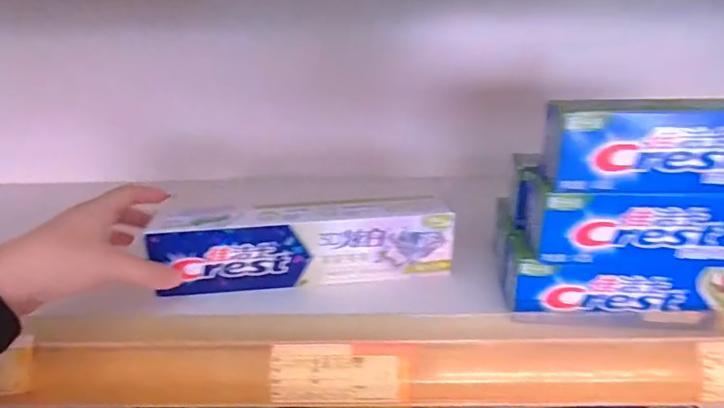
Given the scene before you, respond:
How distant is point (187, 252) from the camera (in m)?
0.360

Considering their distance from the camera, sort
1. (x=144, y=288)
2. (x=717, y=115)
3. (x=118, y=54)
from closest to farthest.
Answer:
(x=717, y=115), (x=144, y=288), (x=118, y=54)

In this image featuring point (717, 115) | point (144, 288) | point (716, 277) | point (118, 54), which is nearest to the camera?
point (717, 115)

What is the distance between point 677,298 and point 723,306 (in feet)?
0.094

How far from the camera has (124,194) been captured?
356 millimetres

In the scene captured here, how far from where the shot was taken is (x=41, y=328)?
31.6 centimetres

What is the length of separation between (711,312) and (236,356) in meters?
0.318

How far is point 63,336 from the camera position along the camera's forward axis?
326 mm

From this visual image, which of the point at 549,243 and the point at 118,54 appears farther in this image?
the point at 118,54

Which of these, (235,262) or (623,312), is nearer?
(623,312)

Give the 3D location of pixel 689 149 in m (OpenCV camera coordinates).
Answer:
(0.184, -0.031, 0.275)

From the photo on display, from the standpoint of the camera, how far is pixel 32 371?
0.308m

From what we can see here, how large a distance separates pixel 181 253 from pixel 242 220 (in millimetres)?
50

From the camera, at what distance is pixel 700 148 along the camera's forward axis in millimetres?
274

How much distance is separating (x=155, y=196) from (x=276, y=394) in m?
0.188

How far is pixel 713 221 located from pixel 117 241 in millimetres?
396

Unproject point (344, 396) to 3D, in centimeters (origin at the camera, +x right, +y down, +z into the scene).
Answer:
(-1.1, 12.1, 30.5)

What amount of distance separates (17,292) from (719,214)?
39.9cm

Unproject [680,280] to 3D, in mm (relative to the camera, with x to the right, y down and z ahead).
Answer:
(199, 48, 305)

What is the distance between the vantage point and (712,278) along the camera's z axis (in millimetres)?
303

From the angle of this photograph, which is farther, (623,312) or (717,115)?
(623,312)

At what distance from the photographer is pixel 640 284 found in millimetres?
311

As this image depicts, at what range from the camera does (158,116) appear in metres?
0.699
